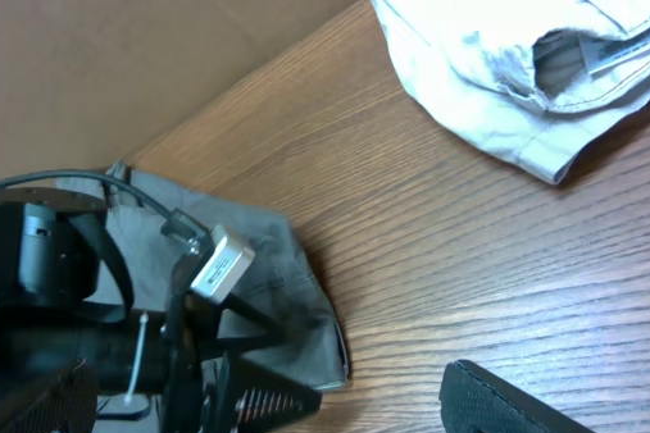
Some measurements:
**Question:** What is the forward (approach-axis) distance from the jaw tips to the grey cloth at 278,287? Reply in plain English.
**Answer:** 230 mm or so.

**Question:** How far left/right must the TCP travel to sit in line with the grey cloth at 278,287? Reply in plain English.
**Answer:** Roughly 8 mm right for the grey cloth at 278,287.

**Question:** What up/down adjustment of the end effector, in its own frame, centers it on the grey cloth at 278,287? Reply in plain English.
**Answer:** The up/down move of the end effector in its own frame that lines it up with the grey cloth at 278,287 is 121 mm down.

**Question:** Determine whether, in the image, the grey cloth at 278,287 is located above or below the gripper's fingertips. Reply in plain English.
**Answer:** In the image, the grey cloth at 278,287 is above the gripper's fingertips.

